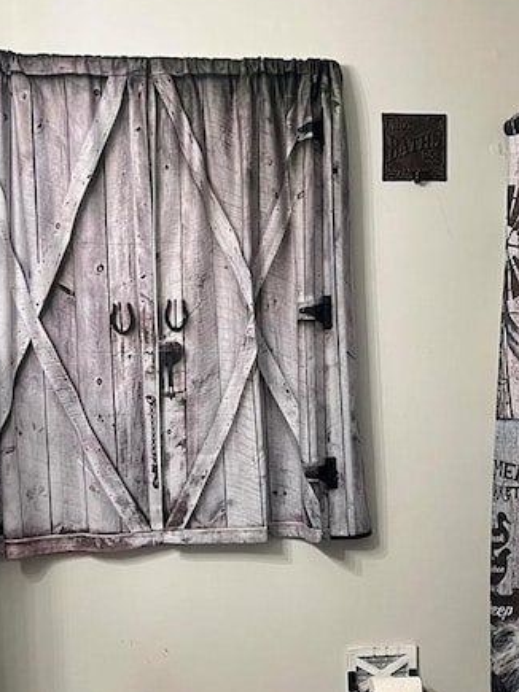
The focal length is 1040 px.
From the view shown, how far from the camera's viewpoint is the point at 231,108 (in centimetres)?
220

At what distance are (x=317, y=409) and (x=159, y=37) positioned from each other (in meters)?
0.83

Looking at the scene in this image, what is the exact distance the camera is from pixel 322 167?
2.22 m

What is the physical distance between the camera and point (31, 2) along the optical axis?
2214 mm

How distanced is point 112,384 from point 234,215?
0.43 m

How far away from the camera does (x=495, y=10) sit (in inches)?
89.9

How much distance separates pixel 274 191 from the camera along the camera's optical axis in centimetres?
221

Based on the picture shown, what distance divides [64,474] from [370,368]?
0.69m

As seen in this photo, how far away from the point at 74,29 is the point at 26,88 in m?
0.16

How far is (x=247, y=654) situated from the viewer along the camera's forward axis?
7.27 feet

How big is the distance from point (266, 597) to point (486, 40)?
4.22 ft

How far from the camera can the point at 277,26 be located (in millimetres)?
2244

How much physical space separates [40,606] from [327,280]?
0.92m

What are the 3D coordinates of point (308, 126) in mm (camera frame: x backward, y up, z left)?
(-2210, 449, -103)

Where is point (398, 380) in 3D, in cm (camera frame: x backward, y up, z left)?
(-227, -8, -31)

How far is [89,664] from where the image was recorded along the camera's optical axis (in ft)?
7.19

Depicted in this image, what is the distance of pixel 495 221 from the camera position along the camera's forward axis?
2.29m

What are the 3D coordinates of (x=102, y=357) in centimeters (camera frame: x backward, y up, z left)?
(-217, -3, 32)
